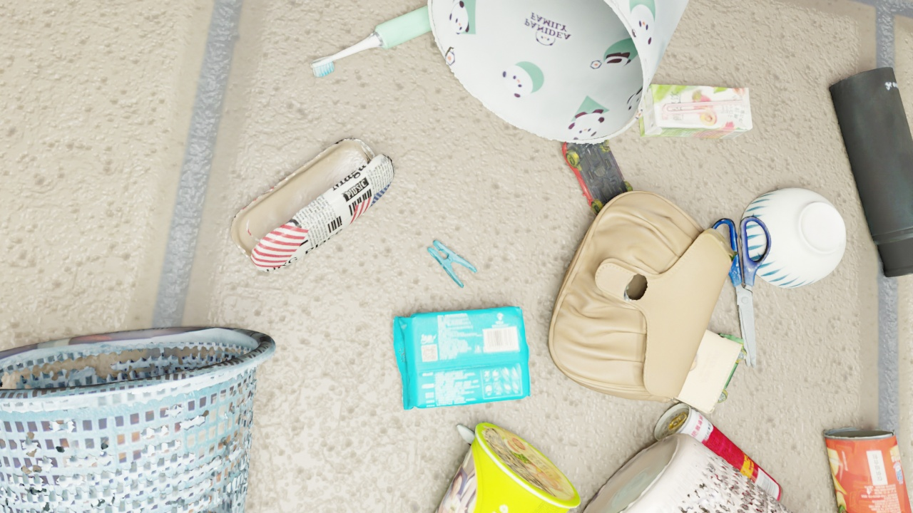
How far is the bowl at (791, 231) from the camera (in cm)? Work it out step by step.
Edges: (746, 234), (846, 234)
Actual size ≈ 11.4 cm
Size in pixels = 846 - 746 = 100 px
Focal length ≈ 650 px
Depth = focal length · actual size / size in pixels = 650 · 11.4 / 100 = 74.1 cm
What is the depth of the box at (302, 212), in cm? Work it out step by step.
Edges: (246, 253), (385, 155)
Actual size ≈ 16.0 cm
Size in pixels = √((385 - 246)² + (253 - 155)²) = 170 px
Depth = focal length · actual size / size in pixels = 650 · 16.0 / 170 = 61.2 cm
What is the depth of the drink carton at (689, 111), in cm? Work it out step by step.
Edges: (641, 110), (751, 114)
Actual size ≈ 12.6 cm
Size in pixels = √((751 - 641)² + (114 - 110)²) = 110 px
Depth = focal length · actual size / size in pixels = 650 · 12.6 / 110 = 74.5 cm
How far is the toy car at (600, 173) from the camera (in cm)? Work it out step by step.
Edges: (563, 143), (599, 211)
Actual size ≈ 8.4 cm
Size in pixels = √((599 - 563)² + (211 - 143)²) = 77 px
Depth = focal length · actual size / size in pixels = 650 · 8.4 / 77 = 70.9 cm
